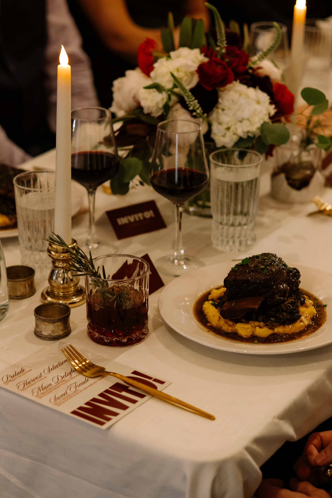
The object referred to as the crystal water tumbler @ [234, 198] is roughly 15.0 cm long.
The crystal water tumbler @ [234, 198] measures 6.9 cm across.
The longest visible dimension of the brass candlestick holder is 7.9 cm.
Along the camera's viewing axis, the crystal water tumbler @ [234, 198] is 117.1 cm out.
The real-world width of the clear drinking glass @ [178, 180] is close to 7.7 cm.
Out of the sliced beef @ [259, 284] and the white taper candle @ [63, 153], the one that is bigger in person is the white taper candle.
